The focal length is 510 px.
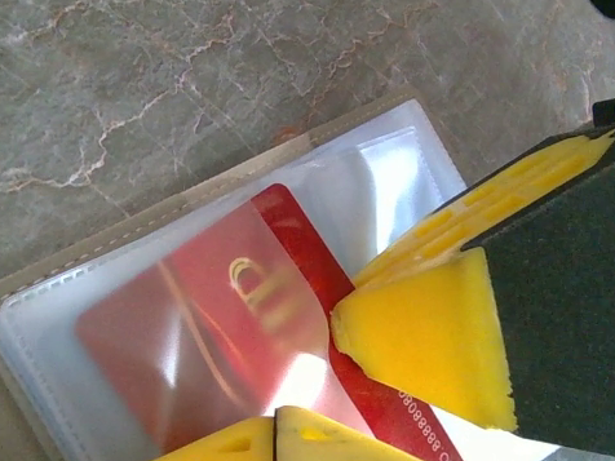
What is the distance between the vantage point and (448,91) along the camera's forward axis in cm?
20.0

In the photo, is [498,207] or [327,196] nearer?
[498,207]

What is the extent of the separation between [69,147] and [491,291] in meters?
0.086

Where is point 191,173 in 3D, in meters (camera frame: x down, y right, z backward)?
(-0.013, -0.027, -0.118)

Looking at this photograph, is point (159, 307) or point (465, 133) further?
point (465, 133)

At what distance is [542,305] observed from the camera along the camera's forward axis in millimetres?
86

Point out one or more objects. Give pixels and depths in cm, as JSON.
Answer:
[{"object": "desk", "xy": [128, 54], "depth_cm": 11.8}, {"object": "red card", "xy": [193, 326], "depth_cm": 9.4}]

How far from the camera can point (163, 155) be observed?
11.5 centimetres

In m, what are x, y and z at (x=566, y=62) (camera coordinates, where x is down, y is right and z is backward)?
(-0.090, 0.138, -0.282)

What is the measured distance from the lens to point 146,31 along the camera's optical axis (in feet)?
0.403

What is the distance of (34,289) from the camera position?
87mm

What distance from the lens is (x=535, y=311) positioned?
0.282ft

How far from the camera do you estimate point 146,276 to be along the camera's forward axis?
0.093 m

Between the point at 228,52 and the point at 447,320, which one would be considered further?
the point at 228,52

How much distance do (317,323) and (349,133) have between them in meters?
0.066

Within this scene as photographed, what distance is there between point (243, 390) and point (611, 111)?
11.5 centimetres

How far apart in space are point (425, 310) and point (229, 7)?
10.1cm

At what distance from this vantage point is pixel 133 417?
0.085 metres
